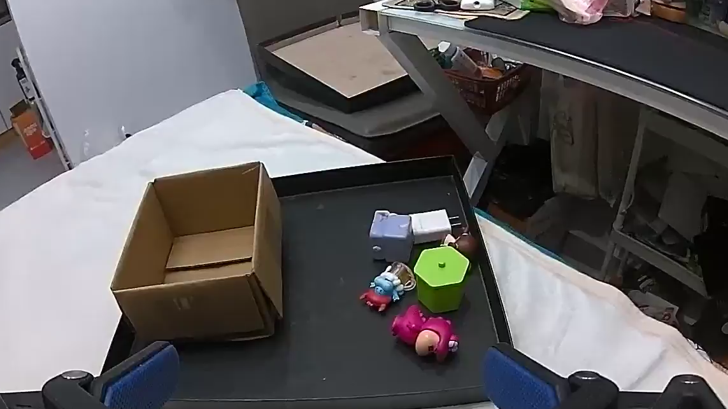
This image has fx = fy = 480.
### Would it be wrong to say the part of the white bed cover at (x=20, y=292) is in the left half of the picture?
No

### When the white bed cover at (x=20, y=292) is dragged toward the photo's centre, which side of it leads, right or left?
Right

